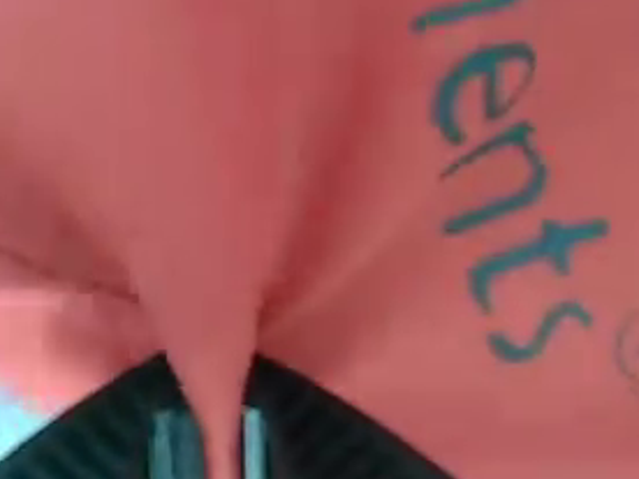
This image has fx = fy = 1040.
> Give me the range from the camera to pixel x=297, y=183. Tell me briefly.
Depth: 0.121 m.
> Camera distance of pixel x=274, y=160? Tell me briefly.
I'd estimate 0.119 m.
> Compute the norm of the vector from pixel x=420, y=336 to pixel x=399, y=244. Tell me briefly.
Approximately 0.014 m.
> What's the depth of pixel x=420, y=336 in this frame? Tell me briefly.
Maybe 0.134 m.
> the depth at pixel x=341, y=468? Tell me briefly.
Around 0.110 m.
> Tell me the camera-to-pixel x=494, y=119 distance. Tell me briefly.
Close to 0.120 m.
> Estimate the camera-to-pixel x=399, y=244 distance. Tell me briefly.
0.127 m, roughly.
